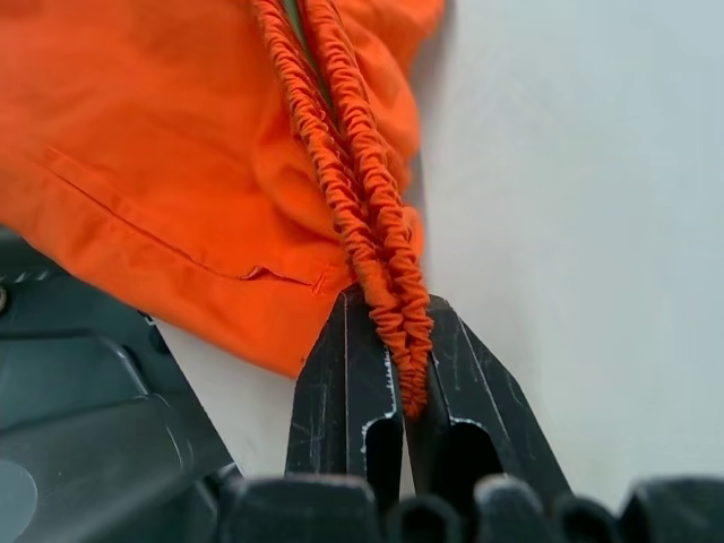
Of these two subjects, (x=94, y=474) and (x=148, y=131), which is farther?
(x=94, y=474)

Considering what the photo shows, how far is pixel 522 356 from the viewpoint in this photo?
17.2 centimetres

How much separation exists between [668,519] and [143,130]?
16.5cm

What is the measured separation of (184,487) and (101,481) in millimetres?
76

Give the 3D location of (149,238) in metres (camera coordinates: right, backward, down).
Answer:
(-0.067, -0.145, -0.011)

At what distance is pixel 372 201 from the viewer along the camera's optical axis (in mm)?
70

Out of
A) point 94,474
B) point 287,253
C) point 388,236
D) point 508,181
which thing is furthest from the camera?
point 94,474

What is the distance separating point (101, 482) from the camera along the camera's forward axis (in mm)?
303

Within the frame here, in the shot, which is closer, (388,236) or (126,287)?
(388,236)

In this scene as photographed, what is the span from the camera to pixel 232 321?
131mm

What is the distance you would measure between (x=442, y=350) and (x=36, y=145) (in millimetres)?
167

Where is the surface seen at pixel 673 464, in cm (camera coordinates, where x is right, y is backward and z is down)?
(11.9, -16.5, 7.2)

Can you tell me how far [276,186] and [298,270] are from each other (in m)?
0.024

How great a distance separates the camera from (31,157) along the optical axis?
0.518 ft

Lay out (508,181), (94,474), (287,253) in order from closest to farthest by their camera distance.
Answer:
1. (287,253)
2. (508,181)
3. (94,474)

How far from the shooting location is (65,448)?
29.9 centimetres

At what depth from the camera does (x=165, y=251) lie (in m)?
0.142

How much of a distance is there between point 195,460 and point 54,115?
302 millimetres

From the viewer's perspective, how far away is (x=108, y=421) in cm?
33.8

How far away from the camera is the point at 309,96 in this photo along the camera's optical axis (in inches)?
3.11

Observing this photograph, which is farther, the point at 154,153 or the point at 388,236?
the point at 154,153

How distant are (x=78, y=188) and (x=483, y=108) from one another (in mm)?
159

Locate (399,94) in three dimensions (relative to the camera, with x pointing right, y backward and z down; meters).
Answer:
(0.012, -0.118, -0.047)
